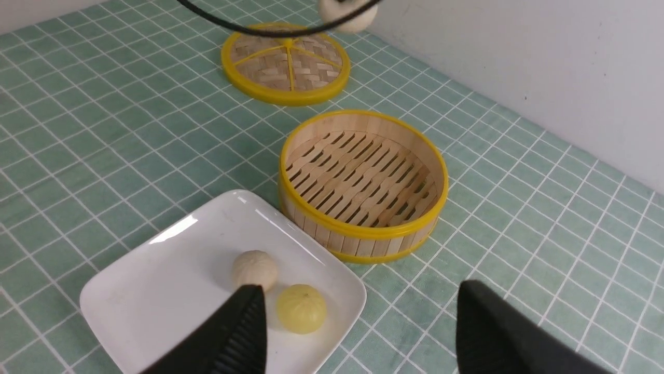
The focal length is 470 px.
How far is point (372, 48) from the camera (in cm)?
94.4
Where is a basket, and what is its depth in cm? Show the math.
Position in the image: (363, 170)
Edge pixels: (295, 129), (429, 234)
Size in pixels = √((429 - 295)² + (234 - 129)²) = 170 px
True size ≈ 22.8 cm
Distance from the camera = focal length × true size / size in pixels = 470 × 22.8 / 170 = 63.0 cm
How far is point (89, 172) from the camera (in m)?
0.634
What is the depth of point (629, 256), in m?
0.658
